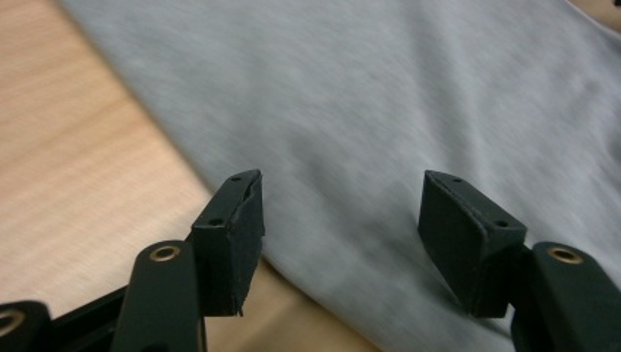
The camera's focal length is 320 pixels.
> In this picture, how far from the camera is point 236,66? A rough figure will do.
14 centimetres
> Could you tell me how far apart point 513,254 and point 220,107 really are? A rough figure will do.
11 centimetres
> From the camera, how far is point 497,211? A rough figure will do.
7 centimetres
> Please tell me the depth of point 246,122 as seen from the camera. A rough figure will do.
12 centimetres
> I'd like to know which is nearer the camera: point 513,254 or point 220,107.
point 513,254
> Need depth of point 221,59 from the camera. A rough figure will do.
15 centimetres
